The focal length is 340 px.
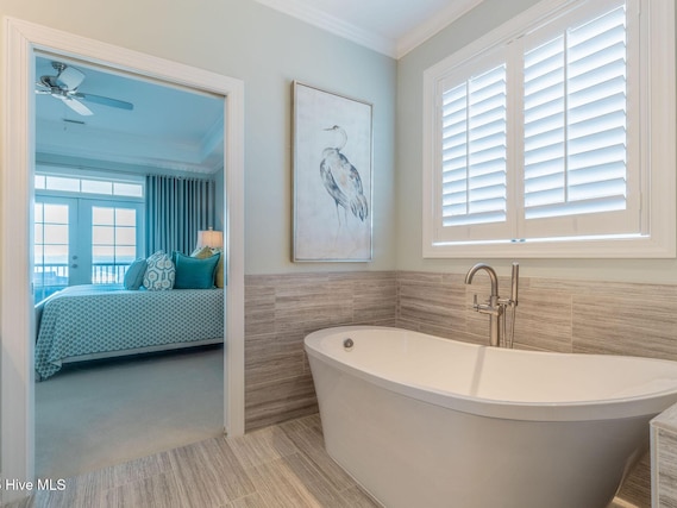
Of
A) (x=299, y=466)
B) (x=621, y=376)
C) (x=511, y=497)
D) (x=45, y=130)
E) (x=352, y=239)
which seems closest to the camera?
(x=511, y=497)

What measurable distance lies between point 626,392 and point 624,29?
1.53 metres

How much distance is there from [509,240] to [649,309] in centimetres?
68

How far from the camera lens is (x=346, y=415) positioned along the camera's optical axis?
5.15 feet

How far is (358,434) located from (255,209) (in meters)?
1.37

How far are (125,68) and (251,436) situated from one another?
7.01 ft

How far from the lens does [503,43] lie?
1.95 meters

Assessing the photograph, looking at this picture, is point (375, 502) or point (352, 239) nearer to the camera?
point (375, 502)

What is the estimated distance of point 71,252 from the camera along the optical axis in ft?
17.3

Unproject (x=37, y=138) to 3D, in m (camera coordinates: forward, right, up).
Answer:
(4.52, -4.01, 1.54)

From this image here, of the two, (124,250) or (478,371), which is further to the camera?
(124,250)

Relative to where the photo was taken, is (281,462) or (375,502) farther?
(281,462)

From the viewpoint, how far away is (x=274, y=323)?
7.07ft

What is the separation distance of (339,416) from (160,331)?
2.57 m

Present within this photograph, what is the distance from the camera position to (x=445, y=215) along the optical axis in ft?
7.54

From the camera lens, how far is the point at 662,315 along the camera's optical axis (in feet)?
4.57

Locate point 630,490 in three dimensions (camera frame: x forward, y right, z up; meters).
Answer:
(1.46, 1.25, -1.02)

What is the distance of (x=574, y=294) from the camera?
167 cm

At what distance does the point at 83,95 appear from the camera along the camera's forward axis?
303 cm

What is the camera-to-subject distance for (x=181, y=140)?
5242 millimetres

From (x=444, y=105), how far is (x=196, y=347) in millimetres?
3642

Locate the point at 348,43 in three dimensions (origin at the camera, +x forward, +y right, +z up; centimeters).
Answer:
(246, 7, 152)

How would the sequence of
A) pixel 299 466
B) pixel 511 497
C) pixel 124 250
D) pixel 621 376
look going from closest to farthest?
1. pixel 511 497
2. pixel 621 376
3. pixel 299 466
4. pixel 124 250
